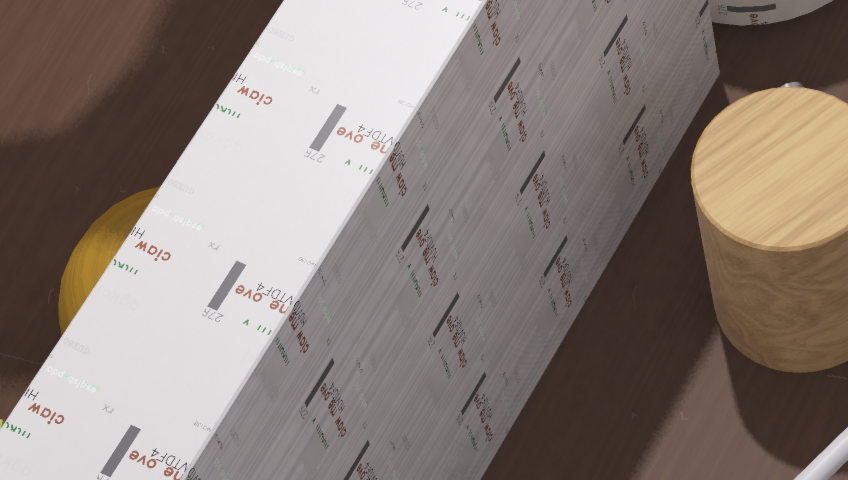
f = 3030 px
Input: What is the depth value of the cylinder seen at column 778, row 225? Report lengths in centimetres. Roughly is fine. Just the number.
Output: 86
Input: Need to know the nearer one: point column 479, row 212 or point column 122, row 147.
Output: point column 479, row 212
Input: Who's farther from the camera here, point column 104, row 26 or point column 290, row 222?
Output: point column 104, row 26
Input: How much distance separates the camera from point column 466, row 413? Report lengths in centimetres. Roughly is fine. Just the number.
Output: 90
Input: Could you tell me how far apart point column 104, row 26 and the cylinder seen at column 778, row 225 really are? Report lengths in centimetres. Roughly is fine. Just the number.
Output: 28
